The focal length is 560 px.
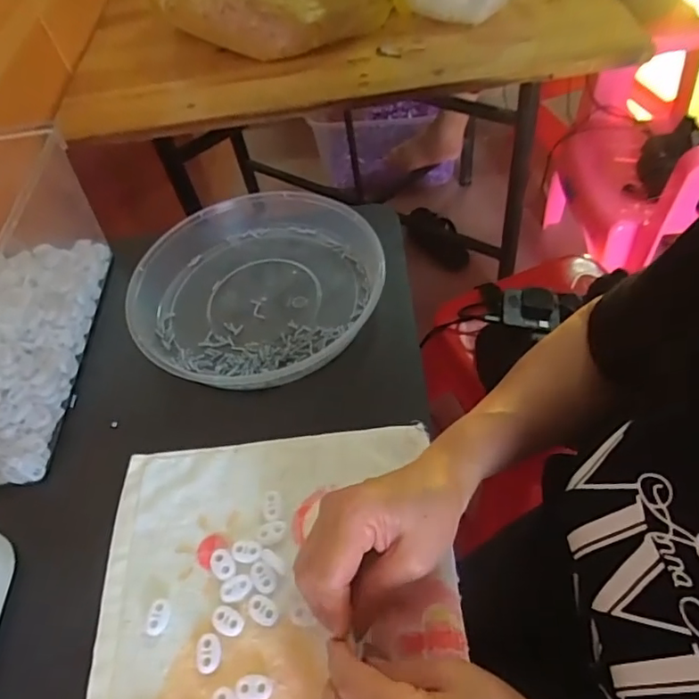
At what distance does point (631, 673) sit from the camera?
289 mm

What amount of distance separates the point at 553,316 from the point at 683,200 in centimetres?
51.3

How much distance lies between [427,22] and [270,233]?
532mm

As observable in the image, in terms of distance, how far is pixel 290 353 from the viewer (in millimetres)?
496

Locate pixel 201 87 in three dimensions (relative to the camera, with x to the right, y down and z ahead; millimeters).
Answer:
(-228, -404, 860)

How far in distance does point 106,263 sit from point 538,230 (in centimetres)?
134.0

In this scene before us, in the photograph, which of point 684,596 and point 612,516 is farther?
point 612,516

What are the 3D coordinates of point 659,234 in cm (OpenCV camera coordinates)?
(61.5, -22.7, 110.6)

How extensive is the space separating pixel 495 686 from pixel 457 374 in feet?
1.854

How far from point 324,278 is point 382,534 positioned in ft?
1.010

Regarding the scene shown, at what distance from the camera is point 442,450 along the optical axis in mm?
373

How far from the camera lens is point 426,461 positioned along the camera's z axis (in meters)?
0.364

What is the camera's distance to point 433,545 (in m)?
0.332

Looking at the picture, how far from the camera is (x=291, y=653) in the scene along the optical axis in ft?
1.145

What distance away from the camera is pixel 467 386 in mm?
825

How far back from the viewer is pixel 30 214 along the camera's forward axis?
577mm

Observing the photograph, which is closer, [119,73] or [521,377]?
[521,377]

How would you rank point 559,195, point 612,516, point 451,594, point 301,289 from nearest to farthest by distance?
point 612,516
point 451,594
point 301,289
point 559,195

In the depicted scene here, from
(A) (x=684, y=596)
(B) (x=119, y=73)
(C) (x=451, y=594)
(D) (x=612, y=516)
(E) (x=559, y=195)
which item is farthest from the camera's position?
(E) (x=559, y=195)

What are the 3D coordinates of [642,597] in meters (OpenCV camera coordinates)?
(0.151, 0.128, 0.287)

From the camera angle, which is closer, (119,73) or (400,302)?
(400,302)

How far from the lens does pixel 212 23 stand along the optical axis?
35.00 inches

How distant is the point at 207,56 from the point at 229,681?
0.914 meters
